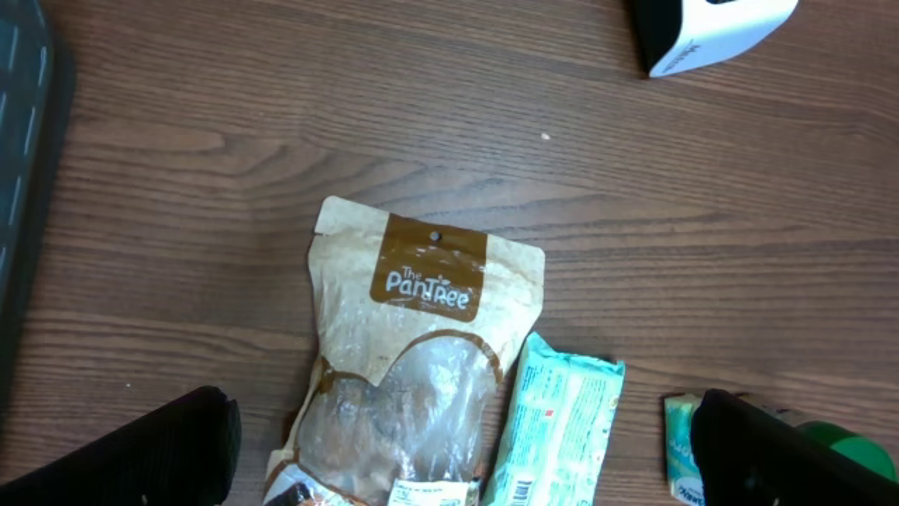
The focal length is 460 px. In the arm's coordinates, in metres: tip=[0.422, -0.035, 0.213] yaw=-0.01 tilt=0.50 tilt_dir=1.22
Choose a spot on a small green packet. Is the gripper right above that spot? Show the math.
Small green packet: pixel (684, 479)
Going straight down, the gripper lands at: (393, 312)
Gap right in the image: about 0.211 m
Gap up in the image: about -0.124 m
Image right, in the arm's axes = (cos(yaw), sin(yaw)) = (cos(-0.01), sin(-0.01)) = (1.000, -0.010)
Image up, in the arm's axes = (-sin(yaw), cos(yaw)) = (0.010, 1.000)
Move = gap right * image right + gap up * image up = 0.211 * (1.000, -0.010) + (-0.124) * (0.010, 1.000) = (0.210, -0.126) m
Target = tip + move = (0.422, -0.035) + (0.210, -0.126) = (0.632, -0.161) m
Length of the move = sqrt(0.210^2 + (-0.126)^2) = 0.245 m
Lined up (within 0.02 m)? 0.245 >= 0.02, so no
